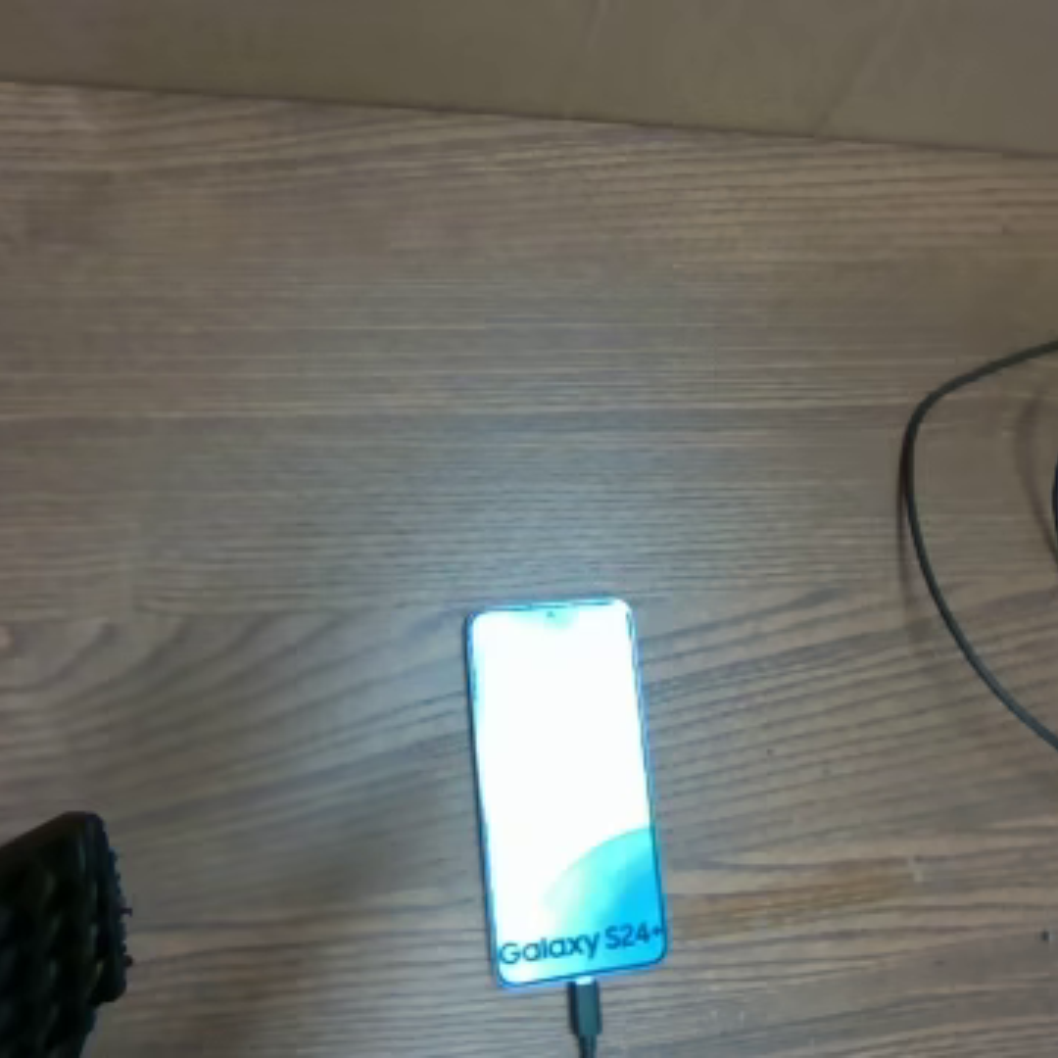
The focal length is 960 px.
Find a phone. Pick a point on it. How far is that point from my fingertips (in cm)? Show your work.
Where the fingertips would meet: at (571, 869), depth ≈ 9.5 cm
Phone: at (556, 695), depth ≈ 42.1 cm
Ahead = object depth - fingertip depth = 42.1 - 9.5 = 32.6 cm
Right of the fingertips ≈ -1.0 cm
Down from the fingertips ≈ 3.8 cm
Total distance = √(ahead² + right² + down²) = √(32.6² + (-1.0)² + 3.8²) = 32.8 cm
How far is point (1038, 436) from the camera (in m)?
0.52
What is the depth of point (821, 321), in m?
0.51
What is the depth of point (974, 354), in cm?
52.5
